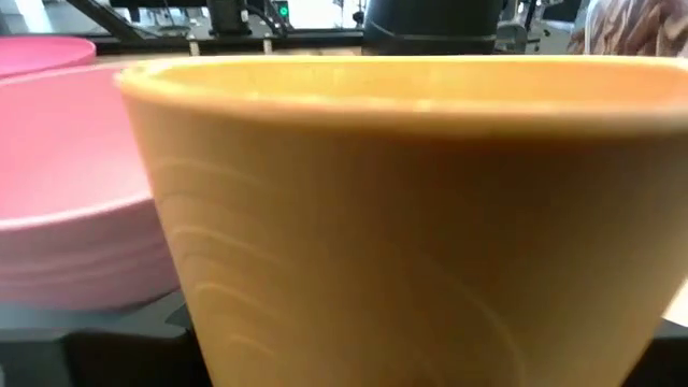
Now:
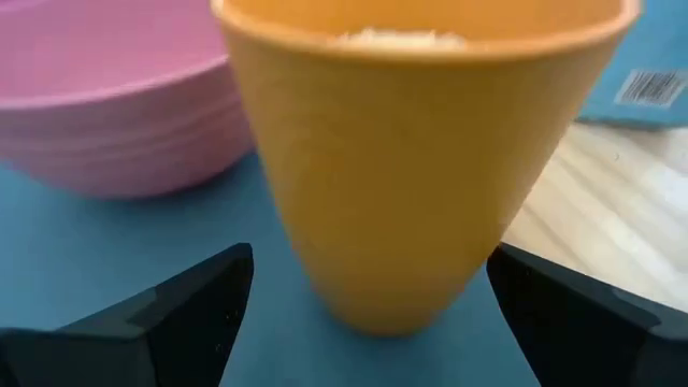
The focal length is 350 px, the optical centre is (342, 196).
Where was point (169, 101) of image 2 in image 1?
[140, 221]
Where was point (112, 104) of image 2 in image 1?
[66, 228]
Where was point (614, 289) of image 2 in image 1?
on the gripper
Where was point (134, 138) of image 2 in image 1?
[94, 259]
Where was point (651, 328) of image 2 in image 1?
on the gripper
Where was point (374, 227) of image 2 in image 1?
out of view
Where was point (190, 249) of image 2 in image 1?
hidden
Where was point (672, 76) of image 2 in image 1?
out of view
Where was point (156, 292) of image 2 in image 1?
on the gripper
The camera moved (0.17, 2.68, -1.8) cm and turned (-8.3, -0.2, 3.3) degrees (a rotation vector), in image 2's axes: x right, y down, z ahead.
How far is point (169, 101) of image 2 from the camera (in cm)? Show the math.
In image 1: (140, 221)
Lens distortion: small
With the camera's turn undone = (140, 221) rotated by (8.3, 0.2, -3.3) degrees = (142, 182)
Parallax in y = 182 - 101 = 81 px
Pixels from centre = 182 - 196 = -14 px
Depth = (focal length * move down - pixels from centre * move ahead) / parallax = (350 * 2.68 - (-14) * (-1.8)) / 81 = (938 - 25.2) / 81 = 912.8 / 81 = 11.3 cm
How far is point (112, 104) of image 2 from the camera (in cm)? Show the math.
In image 1: (66, 228)
Lens distortion: small
With the camera's turn undone = (66, 228) rotated by (8.3, 0.2, -3.3) degrees = (70, 193)
Parallax in y = 193 - 104 = 89 px
Pixels from centre = 193 - 196 = -3 px
Depth = (focal length * move down - pixels from centre * move ahead) / parallax = (350 * 2.68 - (-3) * (-1.8)) / 89 = (938 - 5.4) / 89 = 932.6 / 89 = 10.5 cm
